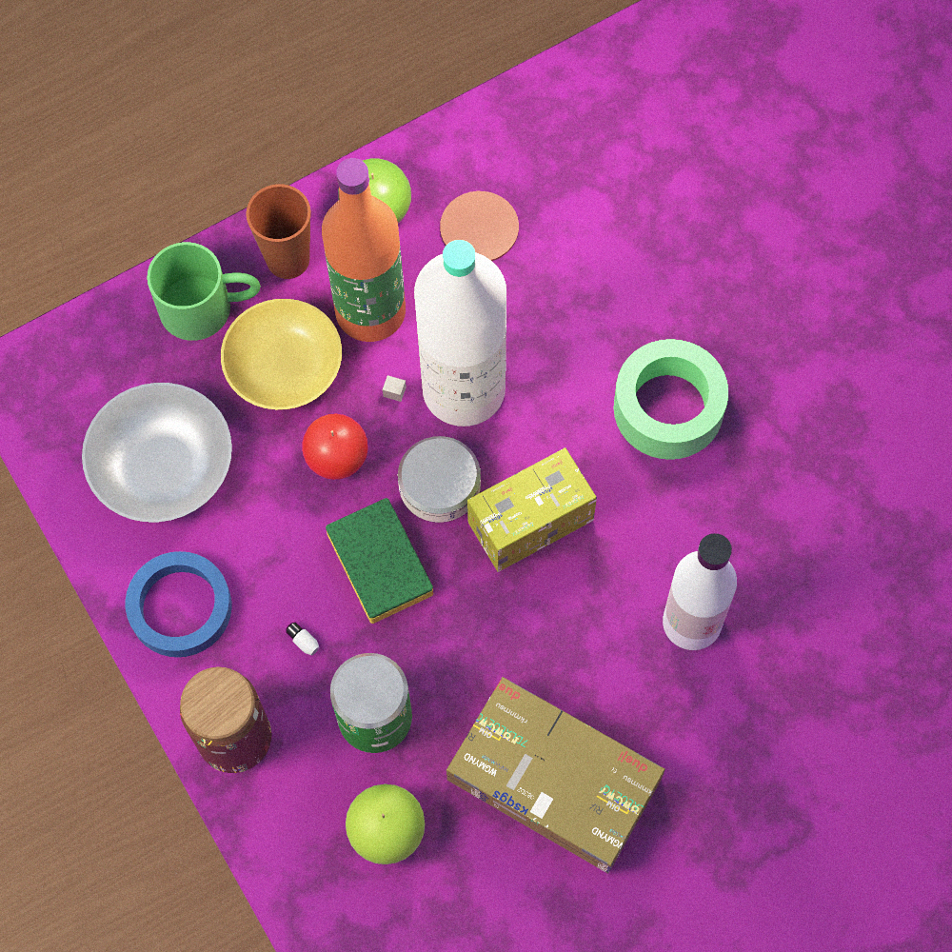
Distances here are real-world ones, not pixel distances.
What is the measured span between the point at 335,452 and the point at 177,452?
7.08 inches

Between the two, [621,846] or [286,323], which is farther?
[286,323]

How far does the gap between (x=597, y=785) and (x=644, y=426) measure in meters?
0.376

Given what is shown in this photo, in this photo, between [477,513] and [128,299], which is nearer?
[477,513]

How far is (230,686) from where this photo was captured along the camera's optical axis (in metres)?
1.910

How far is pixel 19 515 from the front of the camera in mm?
2766

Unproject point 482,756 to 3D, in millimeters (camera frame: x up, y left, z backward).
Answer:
(-271, -6, -1981)

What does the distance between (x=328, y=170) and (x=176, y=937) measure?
988 mm

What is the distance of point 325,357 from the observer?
7.124ft

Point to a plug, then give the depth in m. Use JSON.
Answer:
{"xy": [302, 639], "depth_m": 2.054}

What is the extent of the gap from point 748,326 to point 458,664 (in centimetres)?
48.4

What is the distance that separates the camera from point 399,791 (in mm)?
1958

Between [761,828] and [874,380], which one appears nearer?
[761,828]

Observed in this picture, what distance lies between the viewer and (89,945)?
8.411 feet

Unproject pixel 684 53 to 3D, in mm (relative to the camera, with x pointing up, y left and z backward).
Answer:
(476, -235, -2310)

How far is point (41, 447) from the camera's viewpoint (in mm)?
2148

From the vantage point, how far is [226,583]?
81.46 inches

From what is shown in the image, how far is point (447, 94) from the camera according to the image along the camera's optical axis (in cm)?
299.1
